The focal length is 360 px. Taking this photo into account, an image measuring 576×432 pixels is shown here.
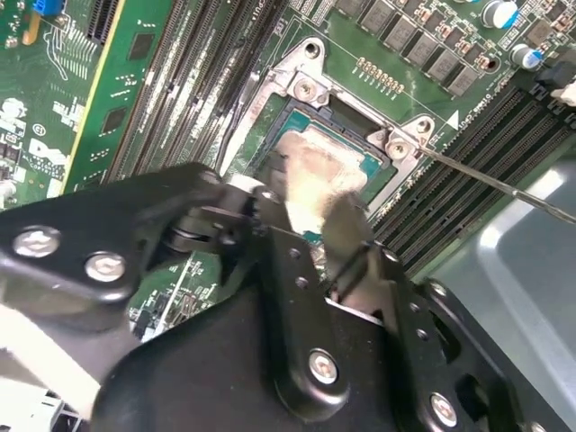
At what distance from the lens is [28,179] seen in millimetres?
166

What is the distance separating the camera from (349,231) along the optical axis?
142mm

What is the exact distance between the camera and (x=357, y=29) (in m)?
0.128

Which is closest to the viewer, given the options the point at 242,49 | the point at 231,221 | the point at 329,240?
the point at 231,221

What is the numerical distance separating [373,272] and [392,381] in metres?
0.046

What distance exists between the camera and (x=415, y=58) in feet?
0.429

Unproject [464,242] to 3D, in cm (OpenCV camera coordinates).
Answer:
(9.2, 1.4, 18.2)

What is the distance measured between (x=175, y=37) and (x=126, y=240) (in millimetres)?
91

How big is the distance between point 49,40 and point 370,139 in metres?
0.130

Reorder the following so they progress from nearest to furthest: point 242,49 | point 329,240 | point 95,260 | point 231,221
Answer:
point 95,260 → point 231,221 → point 242,49 → point 329,240

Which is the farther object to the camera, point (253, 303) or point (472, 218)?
point (472, 218)

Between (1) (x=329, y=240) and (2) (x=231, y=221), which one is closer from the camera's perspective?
(2) (x=231, y=221)

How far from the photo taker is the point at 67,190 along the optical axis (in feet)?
0.434

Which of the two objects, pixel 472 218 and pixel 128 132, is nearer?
pixel 128 132

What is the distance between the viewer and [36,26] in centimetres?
12.4

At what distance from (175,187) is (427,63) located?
10.4 centimetres

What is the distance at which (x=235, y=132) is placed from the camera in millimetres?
150

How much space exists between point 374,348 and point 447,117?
10.6 cm

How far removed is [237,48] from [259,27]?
0.011 metres

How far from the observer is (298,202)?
0.157 metres

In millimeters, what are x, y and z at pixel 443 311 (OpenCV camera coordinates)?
(47, 29, 106)

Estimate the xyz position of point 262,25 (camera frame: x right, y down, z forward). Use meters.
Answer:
(-0.009, -0.068, 0.128)

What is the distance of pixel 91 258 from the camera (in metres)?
0.063
